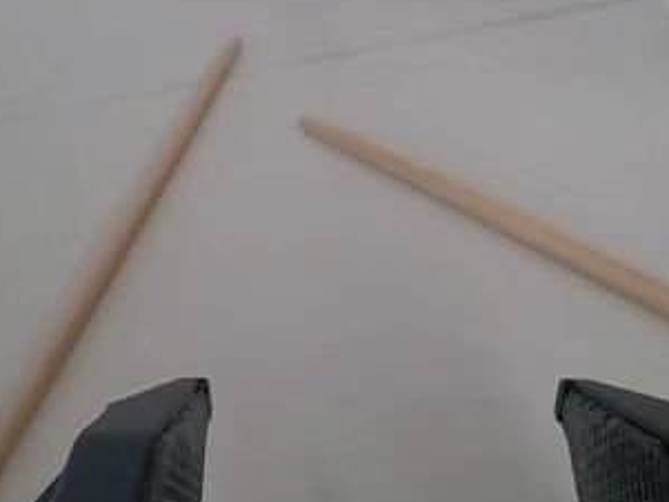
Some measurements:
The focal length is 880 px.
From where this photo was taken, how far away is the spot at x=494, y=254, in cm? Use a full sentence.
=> The camera's distance to the spot at x=494, y=254 comes out to 23.8cm.
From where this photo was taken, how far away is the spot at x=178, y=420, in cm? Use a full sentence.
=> The camera's distance to the spot at x=178, y=420 comes out to 8.1cm.
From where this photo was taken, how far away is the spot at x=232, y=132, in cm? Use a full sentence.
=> The camera's distance to the spot at x=232, y=132 comes out to 29.3cm.
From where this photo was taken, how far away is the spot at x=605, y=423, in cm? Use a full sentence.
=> The camera's distance to the spot at x=605, y=423 comes out to 8.8cm.
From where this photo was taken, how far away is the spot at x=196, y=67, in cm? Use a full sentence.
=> The camera's distance to the spot at x=196, y=67 comes out to 32.3cm.
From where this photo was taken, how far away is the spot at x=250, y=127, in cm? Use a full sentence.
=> The camera's distance to the spot at x=250, y=127 comes out to 29.3cm.
